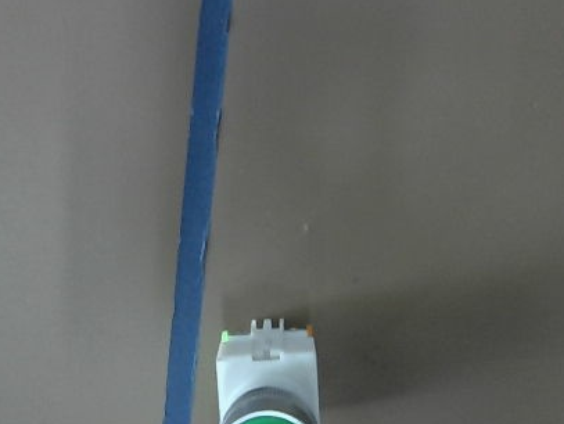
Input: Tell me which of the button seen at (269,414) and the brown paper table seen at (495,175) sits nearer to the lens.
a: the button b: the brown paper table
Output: a: the button
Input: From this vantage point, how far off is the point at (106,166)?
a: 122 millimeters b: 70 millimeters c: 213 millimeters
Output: c: 213 millimeters
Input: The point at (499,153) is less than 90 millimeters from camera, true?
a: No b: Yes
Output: a: No
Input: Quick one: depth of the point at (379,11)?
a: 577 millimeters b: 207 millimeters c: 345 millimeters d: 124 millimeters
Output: b: 207 millimeters
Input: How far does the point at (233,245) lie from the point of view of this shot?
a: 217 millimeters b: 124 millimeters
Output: a: 217 millimeters
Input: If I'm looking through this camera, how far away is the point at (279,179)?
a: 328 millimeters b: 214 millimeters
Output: b: 214 millimeters
